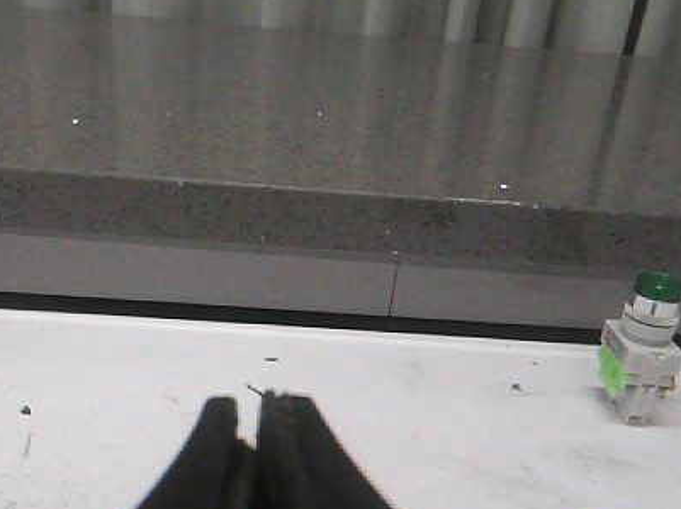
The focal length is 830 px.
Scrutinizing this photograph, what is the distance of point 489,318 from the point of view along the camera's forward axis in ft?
1.839

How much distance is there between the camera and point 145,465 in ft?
1.284

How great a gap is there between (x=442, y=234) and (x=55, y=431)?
0.257 m

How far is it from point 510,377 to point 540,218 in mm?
99

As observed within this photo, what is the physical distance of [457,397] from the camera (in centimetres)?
48.5

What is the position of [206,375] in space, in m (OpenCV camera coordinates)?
(-0.077, 0.070, 0.471)

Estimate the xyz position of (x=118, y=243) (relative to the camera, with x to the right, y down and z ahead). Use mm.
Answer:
(-138, -7, 509)

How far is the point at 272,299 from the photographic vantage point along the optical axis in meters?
0.541

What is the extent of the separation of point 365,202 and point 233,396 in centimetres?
14.3

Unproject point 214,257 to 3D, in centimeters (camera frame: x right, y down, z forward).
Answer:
(-7.9, 0.2, 52.0)

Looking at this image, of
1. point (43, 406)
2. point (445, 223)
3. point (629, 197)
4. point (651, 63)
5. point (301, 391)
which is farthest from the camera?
point (651, 63)

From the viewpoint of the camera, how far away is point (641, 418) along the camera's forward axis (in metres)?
0.480

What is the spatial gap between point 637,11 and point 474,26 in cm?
21.3

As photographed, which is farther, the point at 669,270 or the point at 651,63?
the point at 651,63

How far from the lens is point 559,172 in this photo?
1.937 ft

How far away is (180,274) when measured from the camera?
20.63 inches

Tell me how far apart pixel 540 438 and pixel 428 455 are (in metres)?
0.067

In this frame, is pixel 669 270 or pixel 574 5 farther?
pixel 574 5

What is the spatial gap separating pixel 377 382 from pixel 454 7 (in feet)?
2.428

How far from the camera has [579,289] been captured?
55.1 centimetres

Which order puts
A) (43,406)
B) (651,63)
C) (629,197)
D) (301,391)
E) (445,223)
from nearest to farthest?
(43,406)
(301,391)
(445,223)
(629,197)
(651,63)

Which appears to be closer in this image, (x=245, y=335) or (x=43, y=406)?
(x=43, y=406)

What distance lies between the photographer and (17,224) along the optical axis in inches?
19.49
